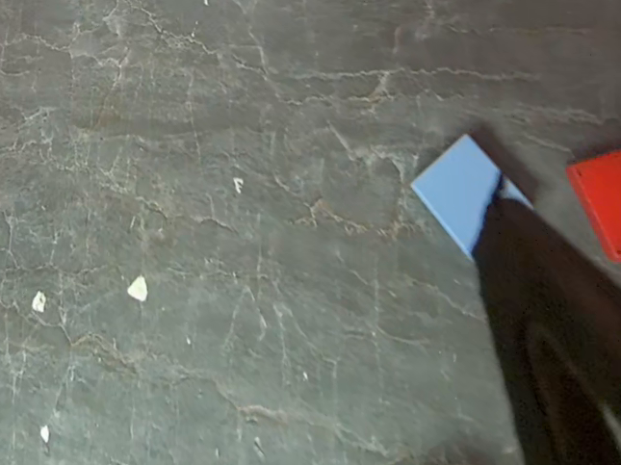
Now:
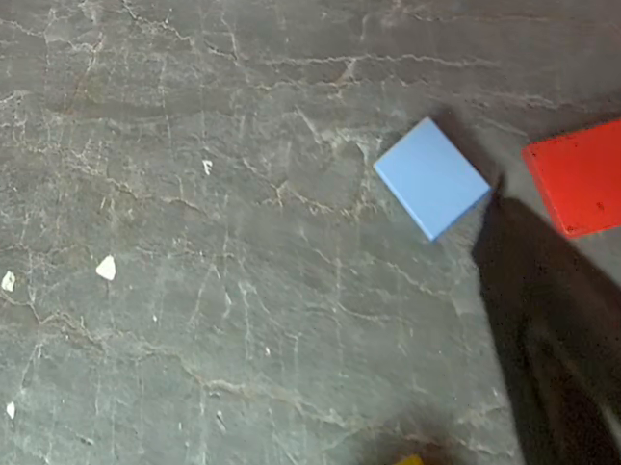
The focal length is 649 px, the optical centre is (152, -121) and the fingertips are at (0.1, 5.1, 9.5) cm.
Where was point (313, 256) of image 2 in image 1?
[350, 277]
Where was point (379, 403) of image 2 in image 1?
[423, 431]
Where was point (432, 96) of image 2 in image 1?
[470, 111]
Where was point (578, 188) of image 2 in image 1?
out of view
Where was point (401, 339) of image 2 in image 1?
[443, 364]
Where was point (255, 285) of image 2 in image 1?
[291, 307]
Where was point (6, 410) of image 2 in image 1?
[40, 434]
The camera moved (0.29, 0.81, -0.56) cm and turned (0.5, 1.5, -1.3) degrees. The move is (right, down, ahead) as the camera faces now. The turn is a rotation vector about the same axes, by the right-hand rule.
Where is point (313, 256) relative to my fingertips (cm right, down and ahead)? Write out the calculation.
In image 1: (350, 277)
Lens distortion: small
Corrected for the turn = (350, 277) rotated by (-0.5, -1.5, 1.3) degrees = (323, 286)
Disparity in y = 286 - 256 = 30 px
Pixels from centre = 286 - (-121) = 407 px
Depth = (focal length * move down - pixels from centre * move ahead) / disparity = (649 * 0.81 - 407 * (-0.56)) / 30 = (525.69 - (-227.92)) / 30 = 753.61 / 30 = 25.1 cm
Right of the camera: about 6.2 cm
Down from the camera: about 13.6 cm
Offset = (right, down, depth) - fingertips = (6.2, 13.6, 25.1) - (0.1, 5.1, 9.5) = (6.1, 8.5, 15.6) cm
Between the fingers? no
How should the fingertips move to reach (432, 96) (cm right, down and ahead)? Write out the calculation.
In image 1: (470, 111)
Lens distortion: small
Corrected for the turn = (470, 111) rotated by (-0.5, -1.5, 1.3) degrees = (445, 121)
Disparity in y = 121 - 96 = 25 px
Pixels from centre = 121 - (-121) = 242 px
Depth = (focal length * move down - pixels from centre * move ahead) / disparity = (649 * 0.81 - 242 * (-0.56)) / 25 = (525.69 - (-135.52)) / 25 = 661.21 / 25 = 26.4 cm
Right of the camera: about 11.5 cm
Down from the camera: about 8.3 cm
Offset = (right, down, depth) - fingertips = (11.5, 8.3, 26.4) - (0.1, 5.1, 9.5) = (11.4, 3.2, 16.9) cm
Between the fingers? no
